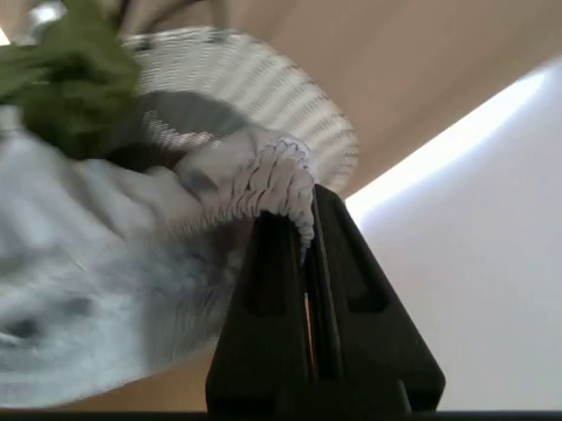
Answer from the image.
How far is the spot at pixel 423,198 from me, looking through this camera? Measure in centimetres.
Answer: 92.0
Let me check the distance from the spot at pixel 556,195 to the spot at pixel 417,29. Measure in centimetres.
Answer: 41.2
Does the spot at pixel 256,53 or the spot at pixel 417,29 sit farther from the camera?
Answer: spot at pixel 417,29
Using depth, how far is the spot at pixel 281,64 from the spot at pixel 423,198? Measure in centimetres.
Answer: 48.5
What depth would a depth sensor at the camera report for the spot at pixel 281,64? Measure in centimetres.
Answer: 64.5
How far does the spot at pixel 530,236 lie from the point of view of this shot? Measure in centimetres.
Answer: 72.4
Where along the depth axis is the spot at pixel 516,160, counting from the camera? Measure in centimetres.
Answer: 77.2
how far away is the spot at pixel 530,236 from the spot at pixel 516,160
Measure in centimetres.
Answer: 15.6
